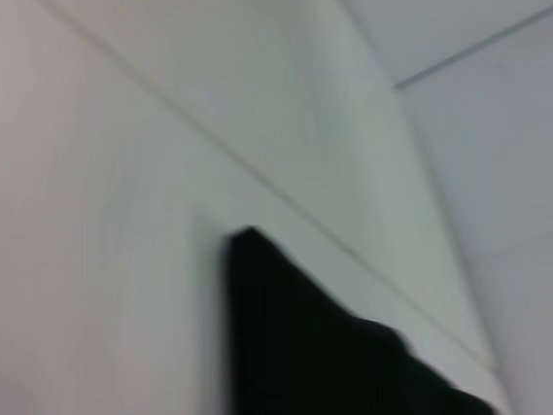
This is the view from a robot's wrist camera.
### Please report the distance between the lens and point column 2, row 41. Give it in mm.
240 millimetres

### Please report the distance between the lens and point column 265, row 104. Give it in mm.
460 millimetres

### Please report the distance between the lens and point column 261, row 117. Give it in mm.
443 millimetres

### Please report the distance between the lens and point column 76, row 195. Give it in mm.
238 millimetres

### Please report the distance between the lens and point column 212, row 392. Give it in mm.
259 millimetres

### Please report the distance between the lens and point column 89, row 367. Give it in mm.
208 millimetres

